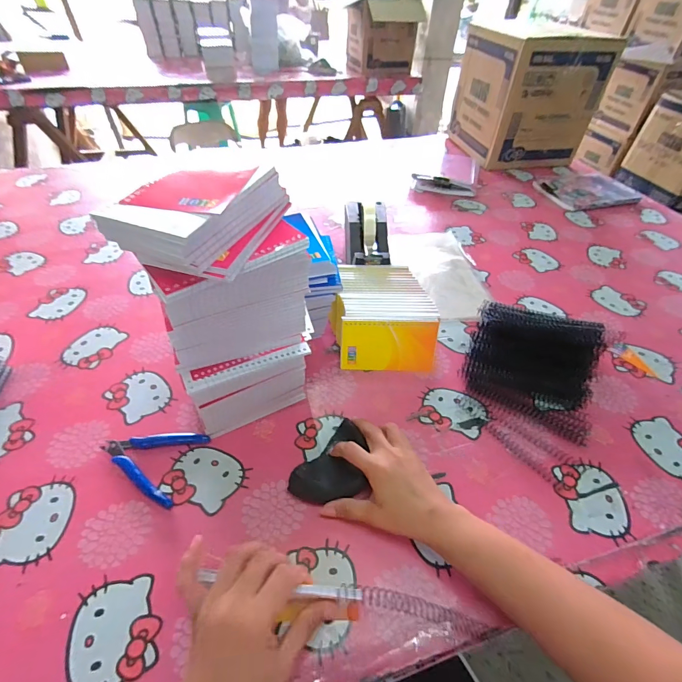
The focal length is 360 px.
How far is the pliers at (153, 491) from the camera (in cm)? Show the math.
Opposite edges: (108, 442), (210, 442)
True size across the view ≈ 11.9 cm
Apparent size = 210 − 108 = 102 px
Depth = focal length × true size / apparent size = 360 × 11.9 / 102 = 42.0 cm
